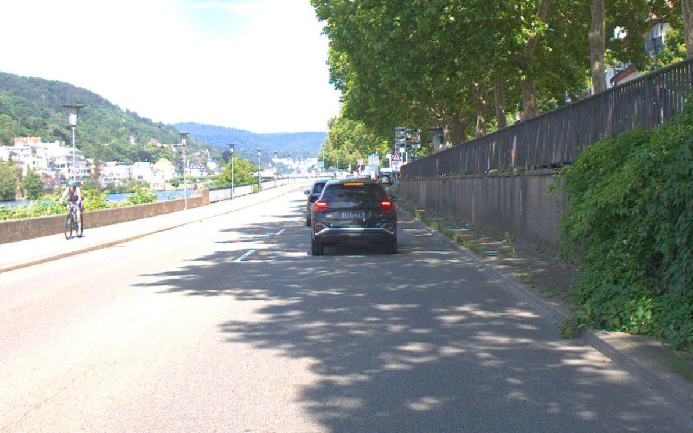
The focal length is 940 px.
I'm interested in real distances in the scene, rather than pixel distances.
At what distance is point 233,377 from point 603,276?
4685 millimetres

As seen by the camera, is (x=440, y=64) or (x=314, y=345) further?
(x=440, y=64)

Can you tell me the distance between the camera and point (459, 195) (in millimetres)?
30955

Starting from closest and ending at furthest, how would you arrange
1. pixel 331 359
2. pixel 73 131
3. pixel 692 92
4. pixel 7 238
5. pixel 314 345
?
pixel 331 359
pixel 314 345
pixel 692 92
pixel 7 238
pixel 73 131

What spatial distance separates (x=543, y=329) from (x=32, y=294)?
8314 mm

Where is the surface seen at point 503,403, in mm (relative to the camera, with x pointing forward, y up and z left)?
(6492, -1226, -1083)

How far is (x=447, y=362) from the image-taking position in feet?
26.5

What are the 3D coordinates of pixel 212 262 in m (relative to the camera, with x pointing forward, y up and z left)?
(18.53, -0.86, 2.60)

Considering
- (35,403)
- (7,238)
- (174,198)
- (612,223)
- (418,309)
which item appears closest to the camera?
(35,403)

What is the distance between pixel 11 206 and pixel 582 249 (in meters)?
26.2

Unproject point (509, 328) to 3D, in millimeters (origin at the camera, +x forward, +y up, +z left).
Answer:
(9719, -1105, -1692)

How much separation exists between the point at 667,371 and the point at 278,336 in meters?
4.06

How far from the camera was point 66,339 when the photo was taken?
9.76m

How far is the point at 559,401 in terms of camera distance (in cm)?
650

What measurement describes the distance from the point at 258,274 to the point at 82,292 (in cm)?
293

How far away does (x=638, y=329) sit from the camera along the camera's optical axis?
8334mm

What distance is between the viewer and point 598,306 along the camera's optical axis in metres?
9.20

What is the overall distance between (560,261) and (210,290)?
5.66 m

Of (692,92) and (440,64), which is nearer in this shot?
(692,92)

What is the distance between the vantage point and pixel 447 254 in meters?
19.3

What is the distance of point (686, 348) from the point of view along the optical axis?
752cm

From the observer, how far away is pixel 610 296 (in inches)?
375

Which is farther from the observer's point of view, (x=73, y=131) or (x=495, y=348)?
(x=73, y=131)
